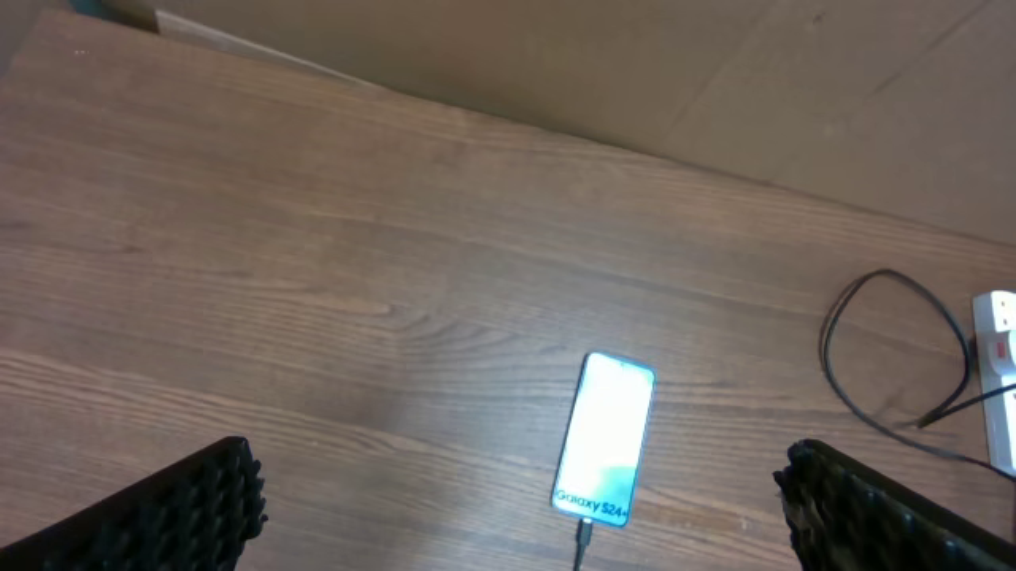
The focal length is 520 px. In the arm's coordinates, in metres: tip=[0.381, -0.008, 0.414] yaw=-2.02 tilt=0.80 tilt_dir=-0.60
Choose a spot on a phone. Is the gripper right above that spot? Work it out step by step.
Phone: pixel (600, 454)
Going straight down, the gripper lands at: (437, 462)
Offset right in the picture ~ 0.158 m
Offset up in the picture ~ 0.010 m
Picture right, in the arm's axes = (cos(yaw), sin(yaw)) = (cos(-2.02), sin(-2.02)) = (-0.434, -0.901)
Picture up, in the arm's axes = (-sin(yaw), cos(yaw)) = (0.901, -0.434)
Move = offset right * picture right + offset up * picture up = 0.158 * (-0.434, -0.901) + 0.010 * (0.901, -0.434) = (-0.060, -0.147) m
New position = tip + move = (0.381, -0.008) + (-0.060, -0.147) = (0.321, -0.155) m
Length of the move = sqrt((-0.060)**2 + (-0.147)**2) = 0.159 m
Lined up (within 0.02 m)? 0.159 >= 0.02, so no
